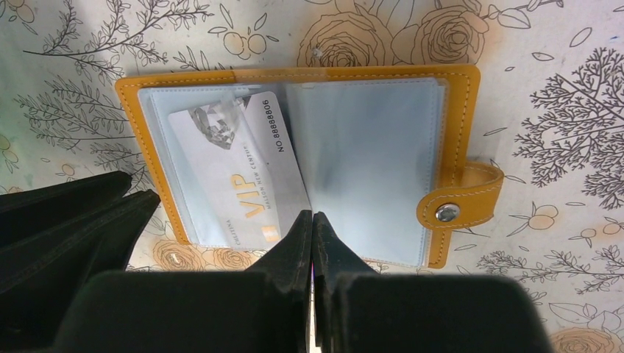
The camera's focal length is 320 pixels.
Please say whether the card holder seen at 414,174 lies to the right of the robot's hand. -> yes
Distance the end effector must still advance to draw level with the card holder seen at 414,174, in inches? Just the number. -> 0.3
